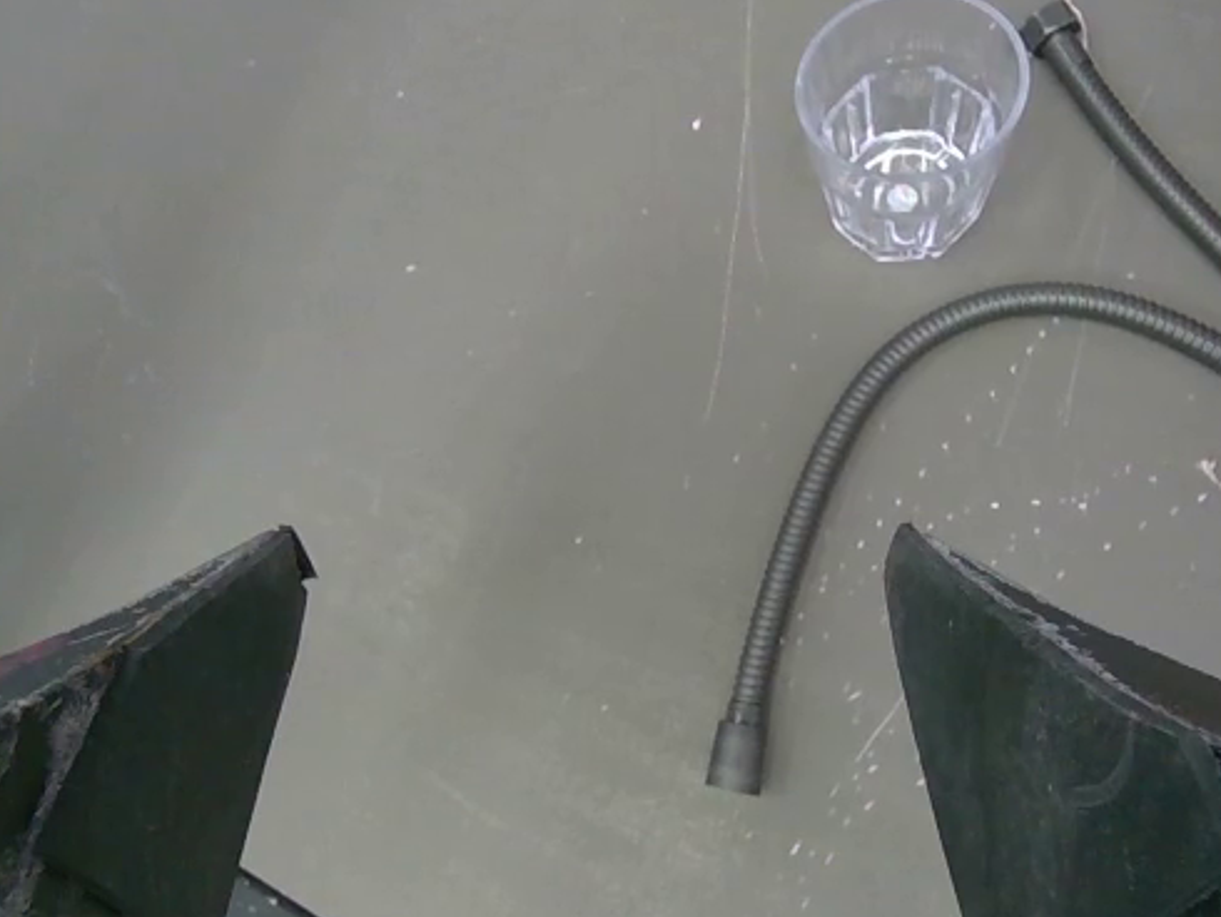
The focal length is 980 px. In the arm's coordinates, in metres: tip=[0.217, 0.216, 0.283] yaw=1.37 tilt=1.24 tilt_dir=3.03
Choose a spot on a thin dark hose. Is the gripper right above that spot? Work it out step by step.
Thin dark hose: pixel (738, 741)
Spot straight below the gripper: (769, 690)
Gap right in the image ≈ -0.012 m
Gap up in the image ≈ -0.020 m
Image right, in the arm's axes = (cos(yaw), sin(yaw)) = (cos(1.37), sin(1.37)) = (0.199, 0.980)
Image up, in the arm's axes = (-sin(yaw), cos(yaw)) = (-0.980, 0.199)
Move = gap right × image right + gap up × image up = -0.012 × (0.199, 0.980) + (-0.020) × (-0.980, 0.199) = (0.017, -0.016) m
Target = tip + move = (0.217, 0.216) + (0.017, -0.016) = (0.234, 0.200) m
Distance to move = √(0.017² + (-0.016)²) = 0.023 m
Lined up (within 0.02 m)? 0.023 ≥ 0.02, so no
